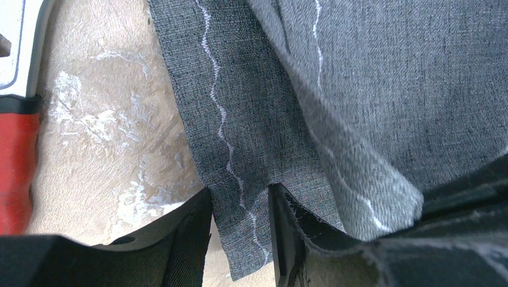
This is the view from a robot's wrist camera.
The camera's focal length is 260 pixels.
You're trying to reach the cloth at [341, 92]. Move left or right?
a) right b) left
a) right
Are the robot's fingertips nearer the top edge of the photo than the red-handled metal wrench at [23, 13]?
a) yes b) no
b) no
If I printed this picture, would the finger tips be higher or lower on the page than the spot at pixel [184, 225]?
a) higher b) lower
a) higher
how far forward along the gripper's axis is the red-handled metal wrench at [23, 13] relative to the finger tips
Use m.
0.017 m.
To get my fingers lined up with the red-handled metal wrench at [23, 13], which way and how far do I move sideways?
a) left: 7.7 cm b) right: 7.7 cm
a) left: 7.7 cm
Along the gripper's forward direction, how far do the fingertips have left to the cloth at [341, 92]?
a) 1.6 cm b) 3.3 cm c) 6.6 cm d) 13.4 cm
b) 3.3 cm
